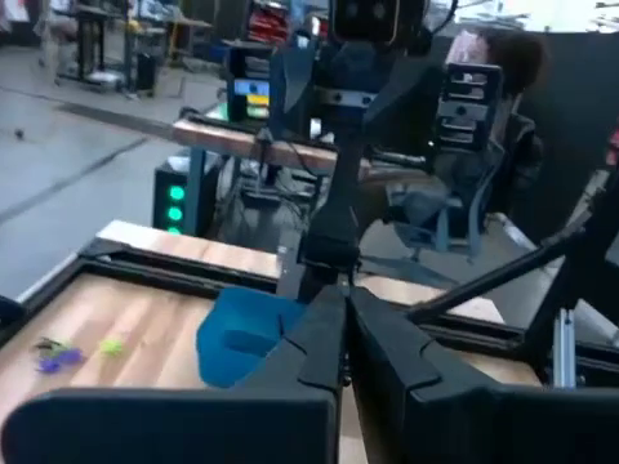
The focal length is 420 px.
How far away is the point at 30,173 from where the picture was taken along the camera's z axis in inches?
114.12

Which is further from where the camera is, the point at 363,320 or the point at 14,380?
the point at 14,380

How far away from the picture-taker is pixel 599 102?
2800 millimetres

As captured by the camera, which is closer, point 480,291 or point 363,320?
point 363,320

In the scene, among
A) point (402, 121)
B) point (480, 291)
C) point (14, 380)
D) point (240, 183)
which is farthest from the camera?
point (240, 183)

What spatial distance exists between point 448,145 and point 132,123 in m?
4.703

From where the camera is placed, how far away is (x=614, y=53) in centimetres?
277.8

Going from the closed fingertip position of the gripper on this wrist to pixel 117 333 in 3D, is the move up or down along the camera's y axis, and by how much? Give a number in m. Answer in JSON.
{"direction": "down", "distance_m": 0.113}

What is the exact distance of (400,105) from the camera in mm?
244

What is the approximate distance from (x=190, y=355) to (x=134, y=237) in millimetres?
302

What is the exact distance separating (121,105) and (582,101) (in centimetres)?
457.1

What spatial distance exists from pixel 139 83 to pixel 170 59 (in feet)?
1.579

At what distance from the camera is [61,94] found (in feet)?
15.534

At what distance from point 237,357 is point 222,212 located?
6.584ft

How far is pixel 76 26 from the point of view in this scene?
4951mm

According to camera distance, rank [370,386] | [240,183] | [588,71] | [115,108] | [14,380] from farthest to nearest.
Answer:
[115,108] > [588,71] > [240,183] > [14,380] > [370,386]

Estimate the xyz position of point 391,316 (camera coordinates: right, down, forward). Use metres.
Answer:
(0.017, 0.017, 0.085)

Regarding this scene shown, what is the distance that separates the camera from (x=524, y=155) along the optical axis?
194.4 centimetres

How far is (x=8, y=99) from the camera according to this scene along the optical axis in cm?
425.4

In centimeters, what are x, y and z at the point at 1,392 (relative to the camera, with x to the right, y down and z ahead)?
(-32.5, 17.0, 43.5)

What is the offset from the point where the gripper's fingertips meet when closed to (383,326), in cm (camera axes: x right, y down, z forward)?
(0.4, -0.2, -3.0)

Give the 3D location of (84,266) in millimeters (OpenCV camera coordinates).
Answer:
(-347, 53, 641)

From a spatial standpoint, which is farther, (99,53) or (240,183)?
(99,53)

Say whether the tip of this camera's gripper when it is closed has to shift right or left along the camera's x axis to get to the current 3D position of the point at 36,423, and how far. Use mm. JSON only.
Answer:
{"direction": "left", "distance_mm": 33}

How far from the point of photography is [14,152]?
3.149 meters

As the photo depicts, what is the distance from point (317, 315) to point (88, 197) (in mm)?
3061

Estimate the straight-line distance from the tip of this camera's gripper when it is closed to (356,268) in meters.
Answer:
0.579
